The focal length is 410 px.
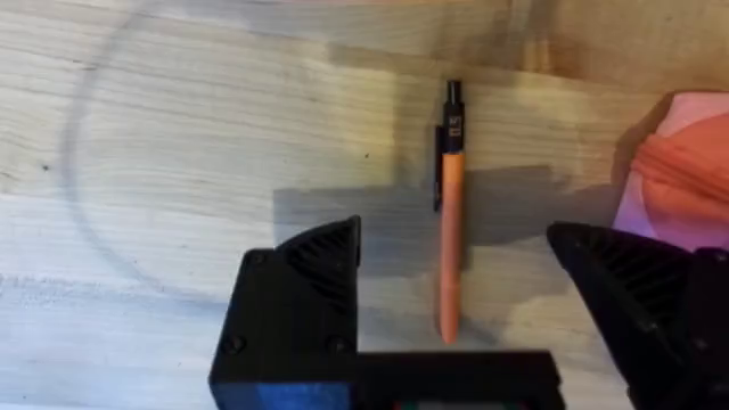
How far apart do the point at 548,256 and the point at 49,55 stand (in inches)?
10.54

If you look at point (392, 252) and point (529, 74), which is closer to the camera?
point (529, 74)

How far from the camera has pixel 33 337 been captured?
0.235 meters

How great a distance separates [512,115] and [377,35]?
7.6 centimetres

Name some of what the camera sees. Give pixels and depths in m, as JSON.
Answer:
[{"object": "orange pen", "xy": [451, 245], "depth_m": 0.219}]

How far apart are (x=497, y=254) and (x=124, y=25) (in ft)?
0.706

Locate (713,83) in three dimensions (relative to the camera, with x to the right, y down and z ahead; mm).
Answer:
(173, -62, 204)

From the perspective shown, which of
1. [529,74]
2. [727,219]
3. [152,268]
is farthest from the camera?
[152,268]

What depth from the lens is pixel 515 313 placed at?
0.790ft

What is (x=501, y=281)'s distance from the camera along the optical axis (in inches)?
9.21

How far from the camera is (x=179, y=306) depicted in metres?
0.233

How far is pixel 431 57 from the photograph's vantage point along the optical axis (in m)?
0.196

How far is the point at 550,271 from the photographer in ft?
0.763

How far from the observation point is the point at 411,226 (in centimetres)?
22.2

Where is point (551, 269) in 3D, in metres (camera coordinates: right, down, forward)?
(0.107, 0.033, 0.232)

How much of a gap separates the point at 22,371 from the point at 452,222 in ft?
0.860

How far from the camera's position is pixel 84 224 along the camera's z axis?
215 mm

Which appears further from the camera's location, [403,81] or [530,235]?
[530,235]
